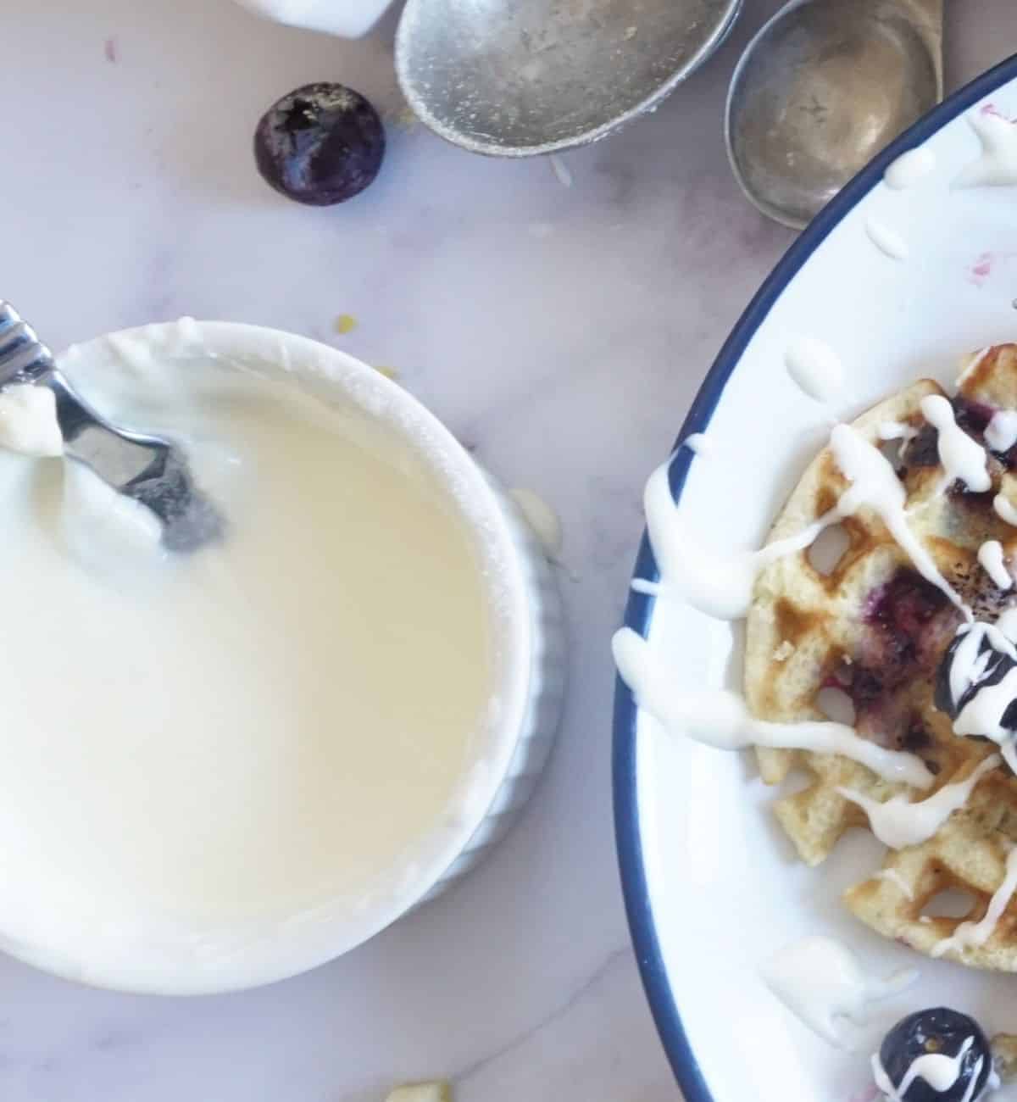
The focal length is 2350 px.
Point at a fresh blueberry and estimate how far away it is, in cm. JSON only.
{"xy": [319, 144], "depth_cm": 30.3}
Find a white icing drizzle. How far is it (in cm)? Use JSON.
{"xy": [741, 726], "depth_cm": 27.6}
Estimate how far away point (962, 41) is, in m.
0.292
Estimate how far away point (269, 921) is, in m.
0.285
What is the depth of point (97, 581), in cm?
29.8
